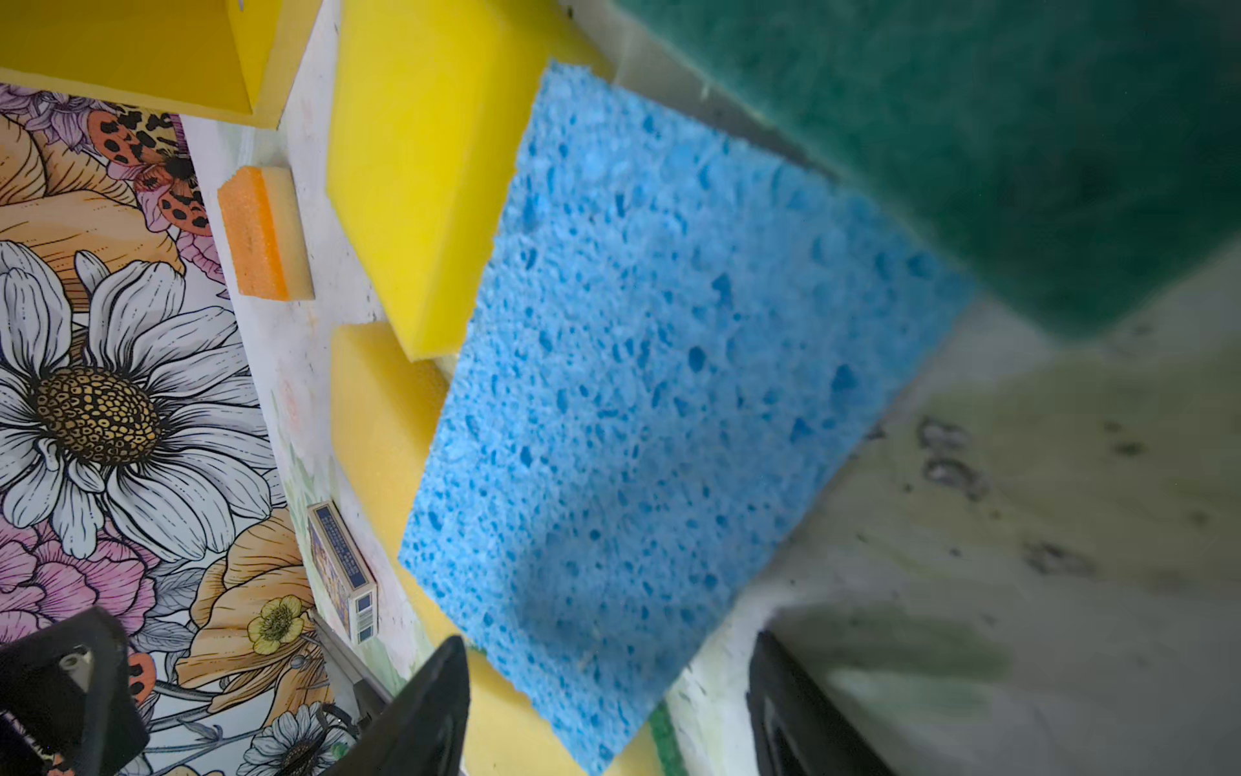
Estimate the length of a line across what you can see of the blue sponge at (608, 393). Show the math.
Physical size ≈ 7.3 cm
Endpoints: (479, 293), (786, 533)
Size in the image = √((786 - 479)² + (533 - 293)²) = 390 px
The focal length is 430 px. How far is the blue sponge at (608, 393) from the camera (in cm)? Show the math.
Distance from the camera = focal length × physical size / size in the image = 430 × 7.3 / 390 = 8.0 cm
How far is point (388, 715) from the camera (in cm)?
6.9
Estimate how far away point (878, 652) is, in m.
0.08
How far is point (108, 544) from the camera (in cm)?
45.6
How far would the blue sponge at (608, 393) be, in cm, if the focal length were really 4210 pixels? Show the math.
Distance from the camera = focal length × physical size / size in the image = 4210 × 7.3 / 390 = 78.8 cm
